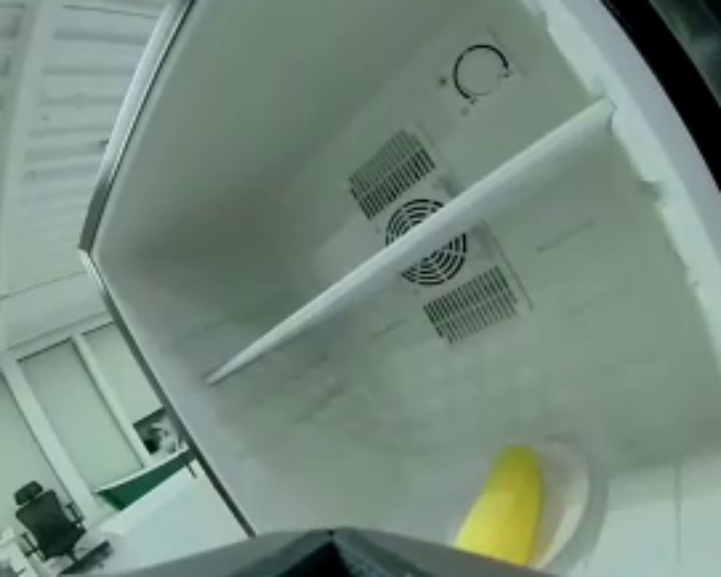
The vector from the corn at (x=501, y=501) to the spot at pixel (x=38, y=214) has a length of 338.1 centimetres.
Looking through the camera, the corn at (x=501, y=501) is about 28.3 centimetres away.
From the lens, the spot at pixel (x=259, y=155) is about 35.8 centimetres away.
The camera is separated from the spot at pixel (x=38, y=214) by 247.1 centimetres.
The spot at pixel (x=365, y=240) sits 41.6 centimetres from the camera.
